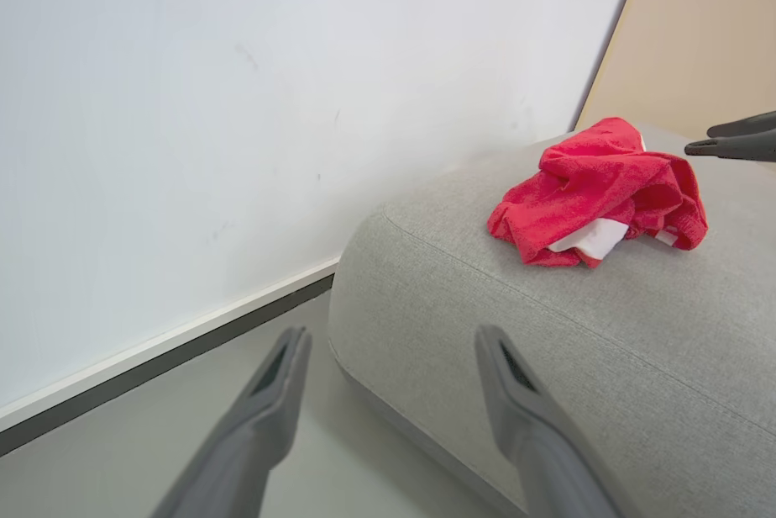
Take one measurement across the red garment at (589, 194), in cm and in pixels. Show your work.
True size ≈ 19.2 cm
Edges: (493, 212), (694, 175)
Size in the image = sqrt((694 - 493)^2 + (212 - 175)^2) = 204 px
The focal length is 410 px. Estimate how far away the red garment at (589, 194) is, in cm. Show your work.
Depth = focal length * true size / size in the image = 410 * 19.2 / 204 = 38.6 cm
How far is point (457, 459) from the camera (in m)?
0.493
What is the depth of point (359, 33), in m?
0.599
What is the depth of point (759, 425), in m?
0.302
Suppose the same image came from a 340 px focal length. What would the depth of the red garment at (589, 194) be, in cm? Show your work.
Depth = focal length * true size / size in the image = 340 * 19.2 / 204 = 32.0 cm
